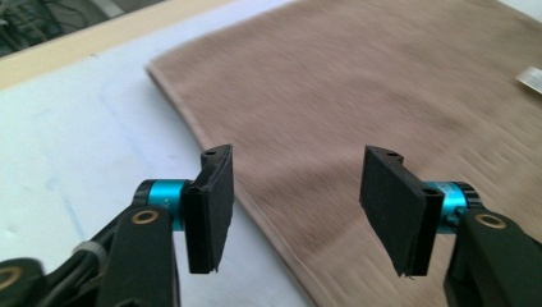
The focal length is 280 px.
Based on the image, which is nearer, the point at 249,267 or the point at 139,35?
the point at 249,267

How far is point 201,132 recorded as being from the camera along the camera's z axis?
0.694 feet

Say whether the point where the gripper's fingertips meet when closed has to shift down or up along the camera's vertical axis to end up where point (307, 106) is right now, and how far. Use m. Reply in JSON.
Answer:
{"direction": "up", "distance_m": 0.046}

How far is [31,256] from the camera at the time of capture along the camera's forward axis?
161 millimetres

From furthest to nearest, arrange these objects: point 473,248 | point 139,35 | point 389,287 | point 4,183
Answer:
point 139,35, point 4,183, point 389,287, point 473,248

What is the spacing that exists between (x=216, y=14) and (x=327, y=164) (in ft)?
0.692

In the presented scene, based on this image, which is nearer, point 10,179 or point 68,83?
point 10,179

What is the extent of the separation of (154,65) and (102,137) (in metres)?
0.083

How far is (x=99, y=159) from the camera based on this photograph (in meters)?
0.198

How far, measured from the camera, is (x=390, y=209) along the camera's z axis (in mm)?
85

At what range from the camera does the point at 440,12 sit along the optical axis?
0.960 feet

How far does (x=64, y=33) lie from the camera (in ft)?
4.062

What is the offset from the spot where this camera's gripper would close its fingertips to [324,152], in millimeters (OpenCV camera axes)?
(29, -8, 91)

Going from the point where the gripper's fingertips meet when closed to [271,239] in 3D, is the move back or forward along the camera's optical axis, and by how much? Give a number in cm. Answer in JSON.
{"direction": "forward", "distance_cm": 5.6}

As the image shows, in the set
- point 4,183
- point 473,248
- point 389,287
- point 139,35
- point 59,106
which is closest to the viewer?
point 473,248

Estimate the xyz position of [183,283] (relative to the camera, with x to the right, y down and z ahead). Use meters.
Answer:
(-0.049, 0.073, 0.155)

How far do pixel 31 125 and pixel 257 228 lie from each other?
0.636ft

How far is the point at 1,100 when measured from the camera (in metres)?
0.227

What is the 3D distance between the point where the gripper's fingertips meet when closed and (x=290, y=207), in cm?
7.3

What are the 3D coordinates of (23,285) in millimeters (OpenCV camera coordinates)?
(-46, 25, 52)

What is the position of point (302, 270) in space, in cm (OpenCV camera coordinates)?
(1.8, 6.8, 16.0)

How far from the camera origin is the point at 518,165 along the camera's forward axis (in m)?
0.204

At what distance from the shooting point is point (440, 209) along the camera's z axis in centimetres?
7.1

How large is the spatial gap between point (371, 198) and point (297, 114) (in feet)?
0.440

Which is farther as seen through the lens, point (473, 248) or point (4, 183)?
point (4, 183)

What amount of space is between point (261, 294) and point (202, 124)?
12.8cm

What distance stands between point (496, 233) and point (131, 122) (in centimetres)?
22.6
